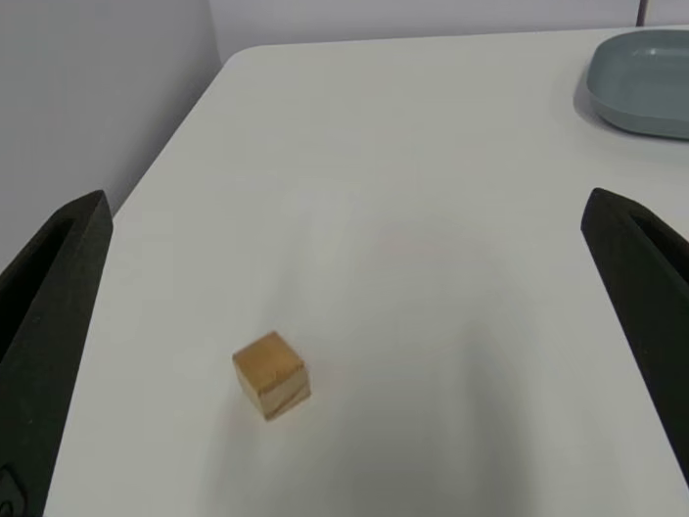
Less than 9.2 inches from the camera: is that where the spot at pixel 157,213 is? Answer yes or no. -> No
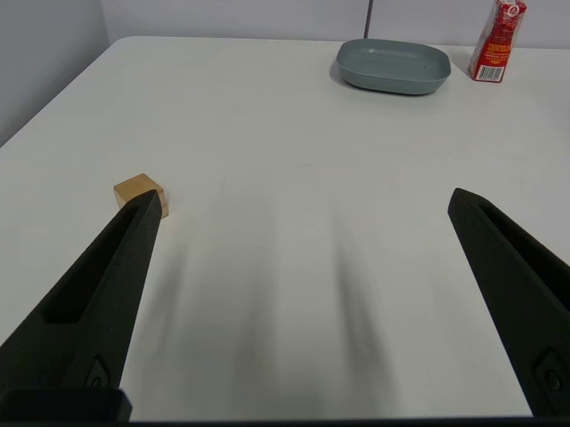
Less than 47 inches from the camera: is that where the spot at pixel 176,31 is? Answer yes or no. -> Yes
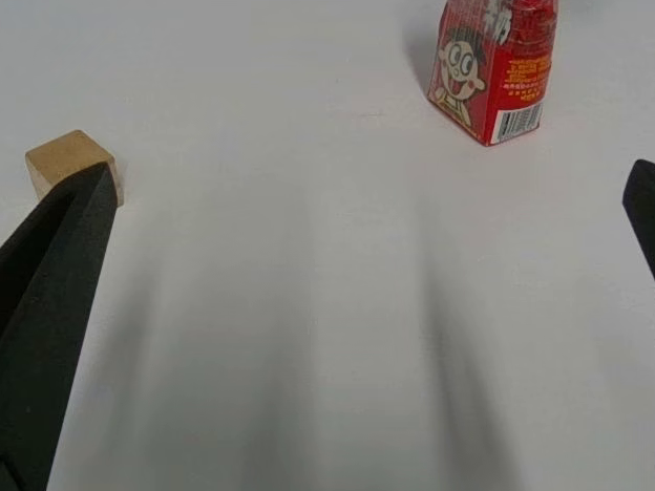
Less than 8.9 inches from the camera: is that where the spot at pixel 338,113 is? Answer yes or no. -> No
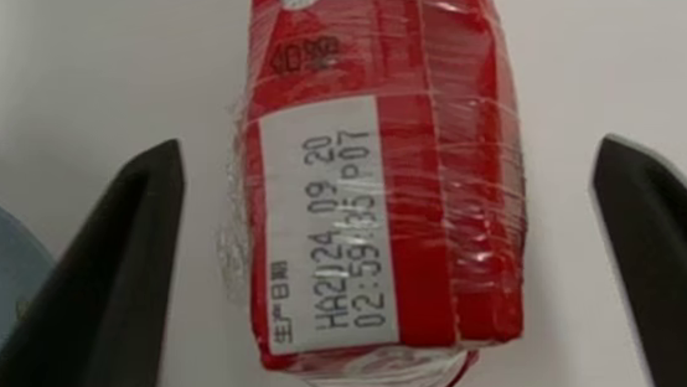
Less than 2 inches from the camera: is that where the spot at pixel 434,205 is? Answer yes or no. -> No
